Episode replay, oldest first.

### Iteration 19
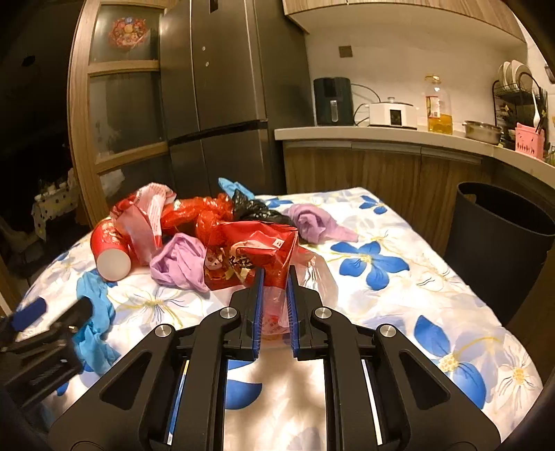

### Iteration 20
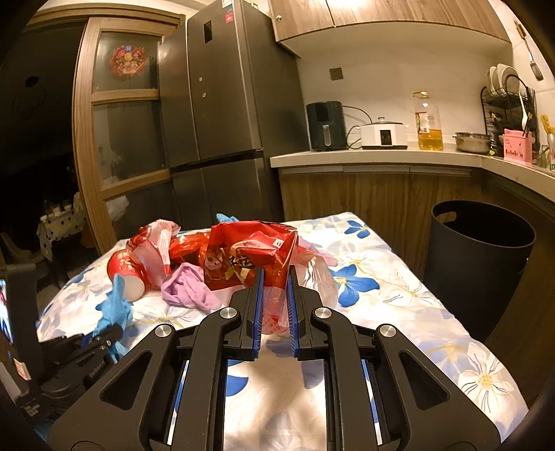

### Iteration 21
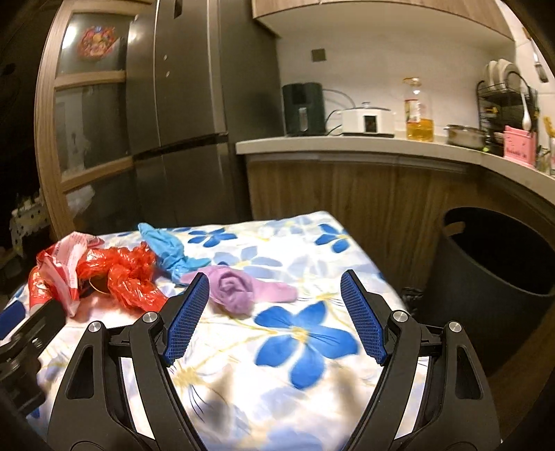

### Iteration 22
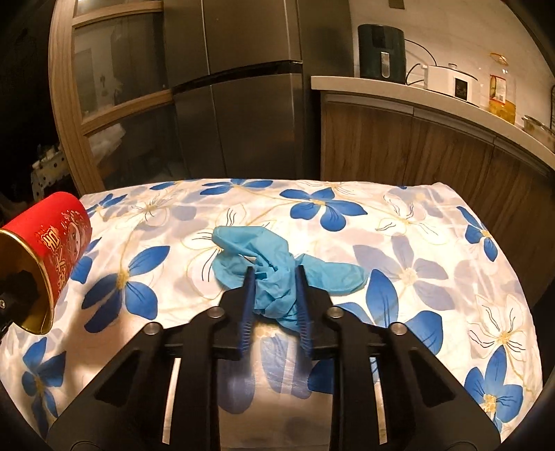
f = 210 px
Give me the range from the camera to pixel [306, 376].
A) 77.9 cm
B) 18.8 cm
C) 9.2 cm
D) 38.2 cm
C
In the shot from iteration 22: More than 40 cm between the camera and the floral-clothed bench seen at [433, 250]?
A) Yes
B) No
B
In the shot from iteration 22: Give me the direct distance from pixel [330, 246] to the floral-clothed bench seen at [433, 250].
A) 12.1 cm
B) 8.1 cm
A
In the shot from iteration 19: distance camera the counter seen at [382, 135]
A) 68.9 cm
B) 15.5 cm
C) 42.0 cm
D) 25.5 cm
A
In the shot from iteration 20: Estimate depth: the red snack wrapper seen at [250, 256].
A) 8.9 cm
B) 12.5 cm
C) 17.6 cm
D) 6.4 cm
B
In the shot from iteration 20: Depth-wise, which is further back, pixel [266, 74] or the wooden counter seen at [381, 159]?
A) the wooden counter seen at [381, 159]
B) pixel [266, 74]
B
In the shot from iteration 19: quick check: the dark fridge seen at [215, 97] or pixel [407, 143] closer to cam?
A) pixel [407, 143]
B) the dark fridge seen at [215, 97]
A
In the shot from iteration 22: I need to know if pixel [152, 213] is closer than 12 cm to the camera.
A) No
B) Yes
A
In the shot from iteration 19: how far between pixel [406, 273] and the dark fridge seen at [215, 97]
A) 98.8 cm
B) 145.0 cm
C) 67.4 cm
A
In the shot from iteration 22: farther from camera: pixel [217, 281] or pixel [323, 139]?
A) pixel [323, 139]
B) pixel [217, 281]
A
